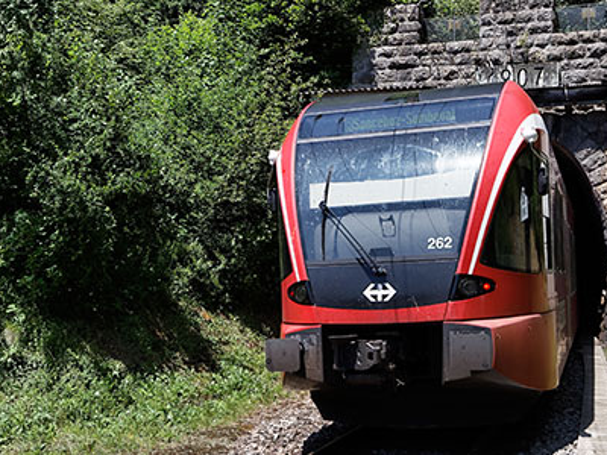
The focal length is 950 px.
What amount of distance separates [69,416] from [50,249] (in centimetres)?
193

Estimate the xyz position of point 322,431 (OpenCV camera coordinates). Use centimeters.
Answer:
(18, 183, 856)

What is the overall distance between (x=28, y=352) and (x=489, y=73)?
8.98 m

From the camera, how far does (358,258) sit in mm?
7039

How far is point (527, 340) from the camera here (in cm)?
694

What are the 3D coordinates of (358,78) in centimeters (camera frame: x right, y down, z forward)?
(106, -282, 1796)

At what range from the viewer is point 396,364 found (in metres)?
6.95

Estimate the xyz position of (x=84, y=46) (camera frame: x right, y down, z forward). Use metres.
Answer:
(-2.55, -2.12, 11.27)

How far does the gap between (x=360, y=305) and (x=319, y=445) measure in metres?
1.71

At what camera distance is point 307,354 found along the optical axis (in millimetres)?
7099

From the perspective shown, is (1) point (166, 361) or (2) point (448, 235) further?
(1) point (166, 361)

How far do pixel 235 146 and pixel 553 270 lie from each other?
5.54 meters

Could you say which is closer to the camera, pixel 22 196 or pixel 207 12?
pixel 22 196

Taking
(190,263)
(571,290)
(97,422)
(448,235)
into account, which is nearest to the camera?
(448,235)

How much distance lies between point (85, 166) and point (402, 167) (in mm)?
4346

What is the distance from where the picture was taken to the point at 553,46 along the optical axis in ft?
49.5

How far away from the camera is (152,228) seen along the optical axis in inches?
446

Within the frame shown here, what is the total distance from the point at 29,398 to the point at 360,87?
10052 mm

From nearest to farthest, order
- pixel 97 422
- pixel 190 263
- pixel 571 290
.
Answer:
pixel 97 422 < pixel 571 290 < pixel 190 263

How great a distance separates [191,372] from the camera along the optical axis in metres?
10.7

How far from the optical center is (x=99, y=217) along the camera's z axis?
33.8 ft

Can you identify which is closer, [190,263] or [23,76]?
[23,76]

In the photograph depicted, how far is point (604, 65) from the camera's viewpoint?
48.0 ft
